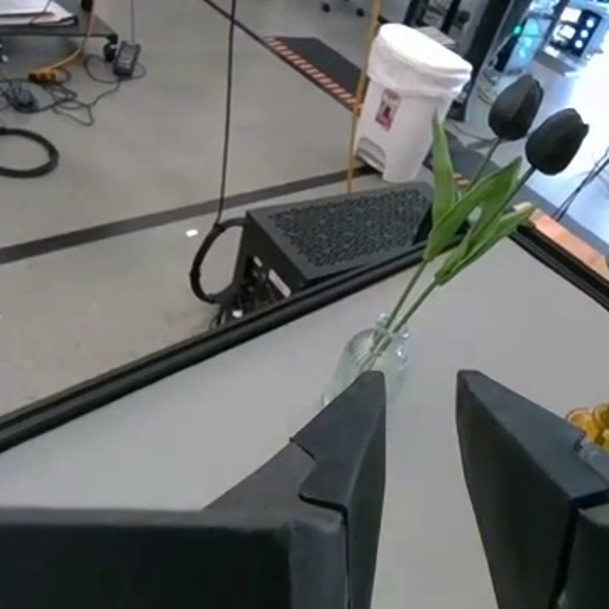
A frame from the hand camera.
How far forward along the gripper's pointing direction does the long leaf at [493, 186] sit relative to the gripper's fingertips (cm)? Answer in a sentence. Only counting the approach direction, the long leaf at [493, 186] is forward of the fingertip plane by 31.5 centimetres.
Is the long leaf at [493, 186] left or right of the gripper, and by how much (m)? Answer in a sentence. In the left-right direction, the long leaf at [493, 186] is displaced from the claw by 0.078 metres right.
